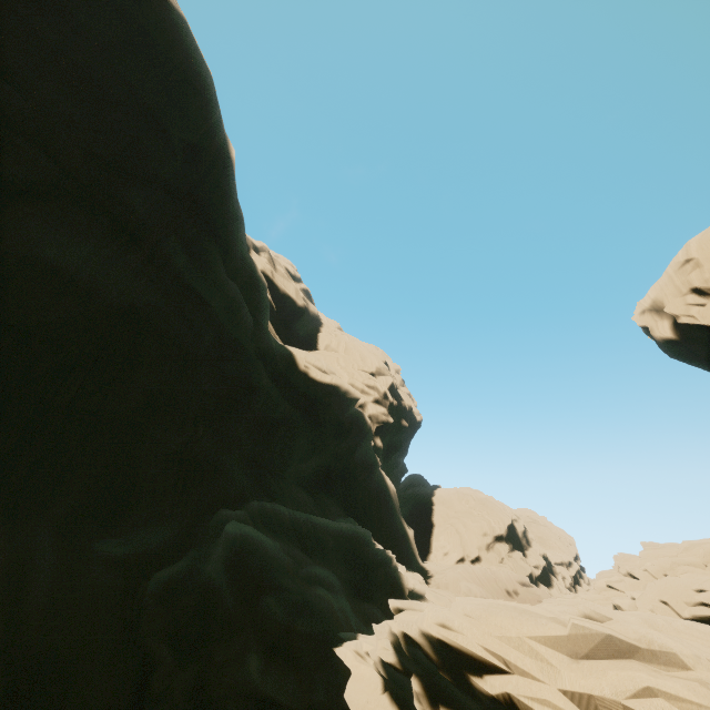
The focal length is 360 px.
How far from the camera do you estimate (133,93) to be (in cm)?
1603

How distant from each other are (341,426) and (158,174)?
2253 cm

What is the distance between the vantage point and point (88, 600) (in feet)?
39.4

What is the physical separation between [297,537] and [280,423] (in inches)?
307

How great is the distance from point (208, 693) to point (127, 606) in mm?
4855

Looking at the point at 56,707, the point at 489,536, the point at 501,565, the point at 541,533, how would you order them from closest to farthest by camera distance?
the point at 56,707, the point at 501,565, the point at 489,536, the point at 541,533

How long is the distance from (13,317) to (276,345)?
17.2 m

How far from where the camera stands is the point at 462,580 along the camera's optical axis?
1134 inches

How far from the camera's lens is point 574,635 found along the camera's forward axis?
16.5 ft

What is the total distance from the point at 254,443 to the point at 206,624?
35.3ft

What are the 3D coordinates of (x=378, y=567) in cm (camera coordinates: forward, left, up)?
(2144, -144, -1283)

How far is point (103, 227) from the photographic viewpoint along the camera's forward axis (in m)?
13.9

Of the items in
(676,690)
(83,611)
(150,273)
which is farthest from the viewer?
(150,273)

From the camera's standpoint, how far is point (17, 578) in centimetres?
985

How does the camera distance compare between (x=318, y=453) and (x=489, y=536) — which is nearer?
(x=318, y=453)

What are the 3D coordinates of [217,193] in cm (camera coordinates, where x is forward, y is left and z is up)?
(2008, 775, 913)

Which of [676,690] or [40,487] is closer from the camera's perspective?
[676,690]

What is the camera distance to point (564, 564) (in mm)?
55500

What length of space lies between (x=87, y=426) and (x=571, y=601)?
936 inches

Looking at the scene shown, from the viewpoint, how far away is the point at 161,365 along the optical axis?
1717 cm

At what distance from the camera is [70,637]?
35.4 feet

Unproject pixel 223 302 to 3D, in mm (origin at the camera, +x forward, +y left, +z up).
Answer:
(20062, 7429, 2978)

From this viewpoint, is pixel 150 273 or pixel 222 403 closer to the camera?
pixel 150 273
